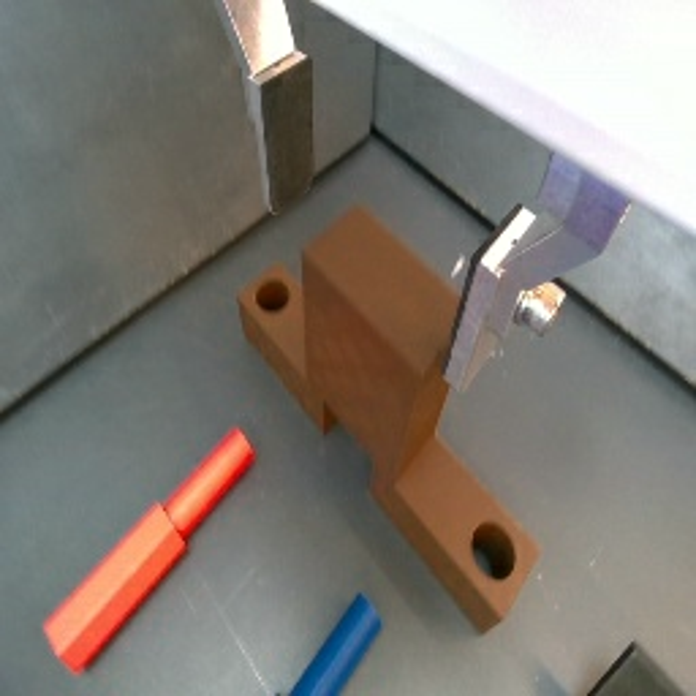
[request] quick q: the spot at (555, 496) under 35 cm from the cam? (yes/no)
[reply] Yes
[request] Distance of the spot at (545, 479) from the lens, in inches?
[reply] 9 in
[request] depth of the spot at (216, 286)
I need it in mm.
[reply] 283 mm
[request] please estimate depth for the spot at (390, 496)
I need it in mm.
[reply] 204 mm
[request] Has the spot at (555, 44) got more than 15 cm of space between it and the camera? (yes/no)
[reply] No
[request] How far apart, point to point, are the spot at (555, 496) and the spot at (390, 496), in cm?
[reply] 10 cm
